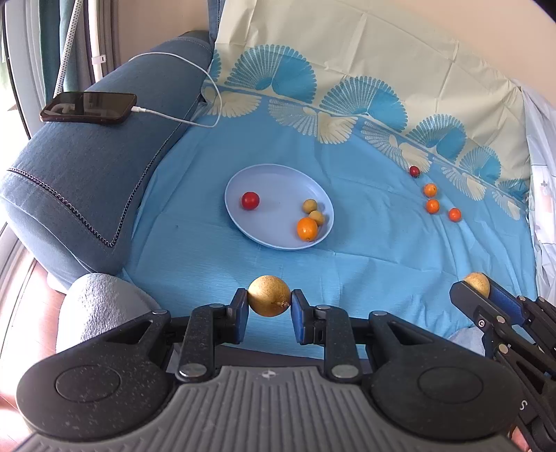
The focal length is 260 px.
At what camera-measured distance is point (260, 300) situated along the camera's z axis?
0.435 feet

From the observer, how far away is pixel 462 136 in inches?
25.28

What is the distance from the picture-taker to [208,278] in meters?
0.352

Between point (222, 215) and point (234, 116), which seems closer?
point (222, 215)

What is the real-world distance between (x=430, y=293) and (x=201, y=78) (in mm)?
705

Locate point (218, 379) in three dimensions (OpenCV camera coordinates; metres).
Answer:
(-0.013, 0.037, 0.057)

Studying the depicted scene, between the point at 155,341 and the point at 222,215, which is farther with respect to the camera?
the point at 222,215

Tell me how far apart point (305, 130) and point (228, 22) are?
37.7cm

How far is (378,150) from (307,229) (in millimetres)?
397

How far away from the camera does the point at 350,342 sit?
74 mm

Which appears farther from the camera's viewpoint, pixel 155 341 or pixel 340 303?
pixel 340 303

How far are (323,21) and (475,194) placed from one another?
0.721 metres

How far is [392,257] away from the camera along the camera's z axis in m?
0.443

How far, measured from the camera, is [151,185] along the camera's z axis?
41.1 centimetres

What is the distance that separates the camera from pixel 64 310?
21.3 centimetres

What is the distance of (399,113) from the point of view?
63.5 cm

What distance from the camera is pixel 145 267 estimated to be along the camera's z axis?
33.9cm

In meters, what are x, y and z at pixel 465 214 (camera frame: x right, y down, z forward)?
(0.560, -0.054, 0.588)

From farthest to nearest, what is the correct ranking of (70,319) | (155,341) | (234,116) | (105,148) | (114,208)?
(234,116)
(114,208)
(105,148)
(70,319)
(155,341)

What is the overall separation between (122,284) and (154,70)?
41.2 centimetres

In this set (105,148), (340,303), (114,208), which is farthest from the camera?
(340,303)

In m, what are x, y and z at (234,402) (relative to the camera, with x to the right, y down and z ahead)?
(-0.008, 0.037, 0.048)

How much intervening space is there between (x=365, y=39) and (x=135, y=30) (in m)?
0.810
